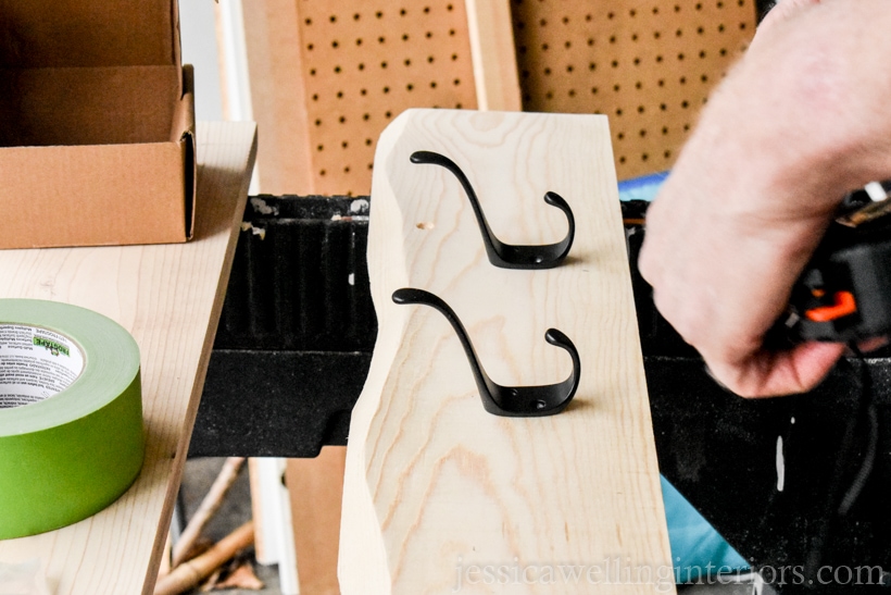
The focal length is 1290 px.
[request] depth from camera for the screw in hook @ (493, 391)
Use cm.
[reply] The camera is 59.3 centimeters from the screw in hook @ (493, 391).
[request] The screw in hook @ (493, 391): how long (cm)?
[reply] It comes to about 9.5 centimeters.
